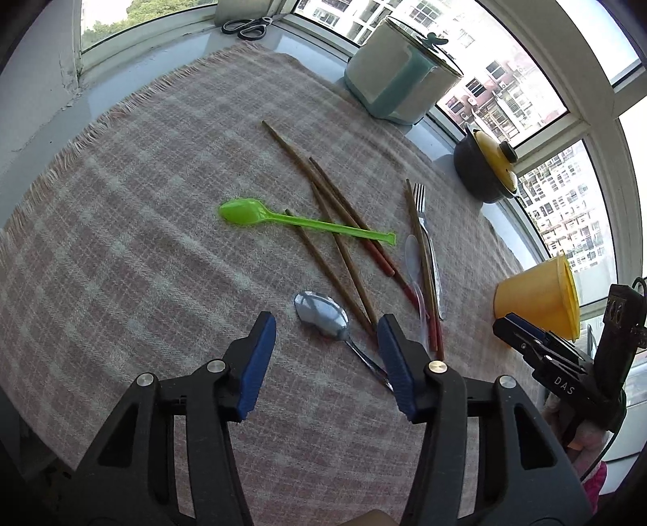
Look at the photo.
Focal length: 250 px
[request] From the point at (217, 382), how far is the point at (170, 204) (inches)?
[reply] 6.6 in.
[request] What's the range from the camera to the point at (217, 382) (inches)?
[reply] 2.7 in.
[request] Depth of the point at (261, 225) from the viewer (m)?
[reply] 0.211 m.
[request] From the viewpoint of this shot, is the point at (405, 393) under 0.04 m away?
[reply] No.
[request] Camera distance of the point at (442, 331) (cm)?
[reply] 27.0 cm.
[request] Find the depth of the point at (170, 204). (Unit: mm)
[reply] 177 mm.
